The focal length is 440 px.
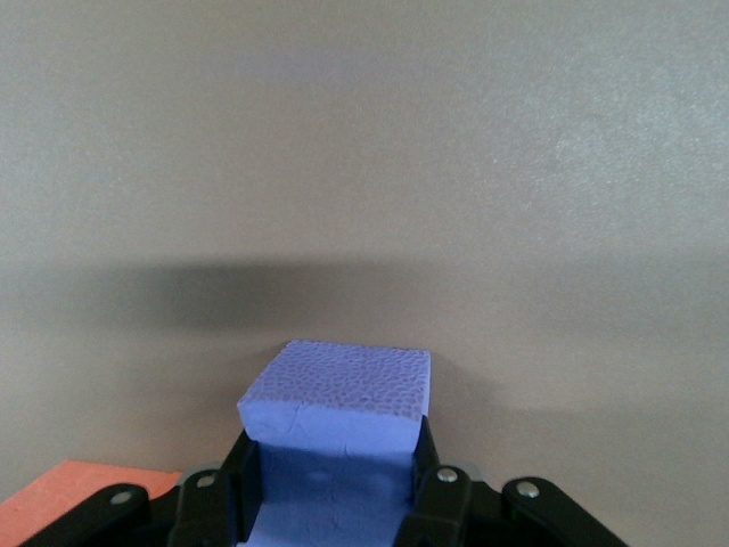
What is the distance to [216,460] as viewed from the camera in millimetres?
206

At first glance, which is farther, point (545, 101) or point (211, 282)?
point (211, 282)

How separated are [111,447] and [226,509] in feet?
0.50

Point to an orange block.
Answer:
[81,497]

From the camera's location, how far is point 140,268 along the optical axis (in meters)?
0.20

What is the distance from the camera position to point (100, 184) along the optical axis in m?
0.20

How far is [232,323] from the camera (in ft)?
0.64

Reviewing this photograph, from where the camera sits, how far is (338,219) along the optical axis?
0.18m

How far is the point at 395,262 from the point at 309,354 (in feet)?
0.17

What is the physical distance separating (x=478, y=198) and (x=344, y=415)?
0.317 ft

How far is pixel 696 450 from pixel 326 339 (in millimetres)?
153

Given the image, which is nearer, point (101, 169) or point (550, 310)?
point (550, 310)

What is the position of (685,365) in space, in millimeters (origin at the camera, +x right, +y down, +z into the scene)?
(122, 34, 167)

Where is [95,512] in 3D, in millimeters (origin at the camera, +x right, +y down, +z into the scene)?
(-62, 54, 100)

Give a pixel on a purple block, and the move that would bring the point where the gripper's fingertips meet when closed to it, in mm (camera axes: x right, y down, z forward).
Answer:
(341, 399), offset (3, -22, -30)

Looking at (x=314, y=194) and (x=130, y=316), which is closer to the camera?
(x=314, y=194)

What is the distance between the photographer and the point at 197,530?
0.09 m

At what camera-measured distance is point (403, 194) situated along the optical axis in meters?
0.17

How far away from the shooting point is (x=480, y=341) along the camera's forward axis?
7.03 inches
